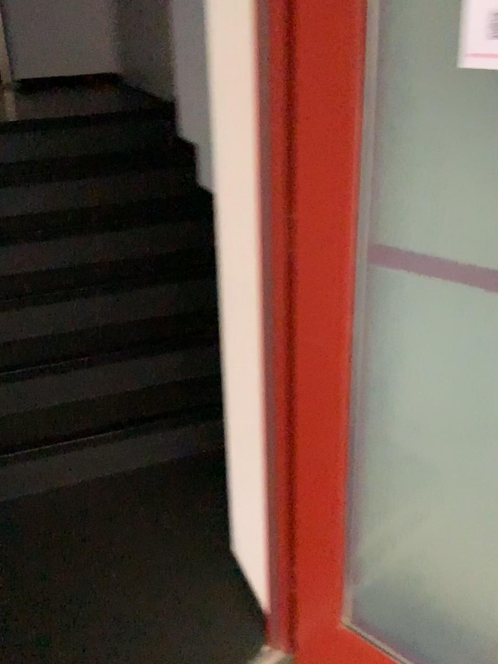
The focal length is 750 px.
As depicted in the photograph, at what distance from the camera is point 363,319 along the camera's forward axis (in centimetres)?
145

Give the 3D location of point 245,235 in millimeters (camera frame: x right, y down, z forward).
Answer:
(-10, -216, 1695)

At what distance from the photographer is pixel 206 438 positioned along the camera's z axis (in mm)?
2682

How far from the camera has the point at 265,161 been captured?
1468 mm

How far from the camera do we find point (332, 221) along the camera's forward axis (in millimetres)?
1325

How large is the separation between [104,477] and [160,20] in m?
2.40

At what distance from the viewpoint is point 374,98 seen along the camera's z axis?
1.23 m

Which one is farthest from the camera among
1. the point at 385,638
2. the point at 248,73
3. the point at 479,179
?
the point at 385,638

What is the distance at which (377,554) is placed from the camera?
1.59m

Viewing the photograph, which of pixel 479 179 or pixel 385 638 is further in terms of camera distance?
pixel 385 638

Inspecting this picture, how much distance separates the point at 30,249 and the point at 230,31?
1752 mm

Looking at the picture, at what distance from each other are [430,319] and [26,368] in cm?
177

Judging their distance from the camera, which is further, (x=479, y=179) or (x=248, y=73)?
(x=248, y=73)

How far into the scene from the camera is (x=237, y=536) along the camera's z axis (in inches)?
83.8

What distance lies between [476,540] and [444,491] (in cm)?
10

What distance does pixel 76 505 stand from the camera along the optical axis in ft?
8.07

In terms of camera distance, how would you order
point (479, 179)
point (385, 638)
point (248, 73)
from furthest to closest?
1. point (385, 638)
2. point (248, 73)
3. point (479, 179)

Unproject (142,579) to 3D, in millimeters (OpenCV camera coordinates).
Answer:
(-306, 713, 2137)

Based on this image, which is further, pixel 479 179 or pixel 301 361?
pixel 301 361

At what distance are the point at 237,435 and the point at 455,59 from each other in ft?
3.54

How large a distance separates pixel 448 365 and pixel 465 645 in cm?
59

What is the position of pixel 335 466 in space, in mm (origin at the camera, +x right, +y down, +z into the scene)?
(178, 276, 1533)

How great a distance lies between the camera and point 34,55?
4383mm
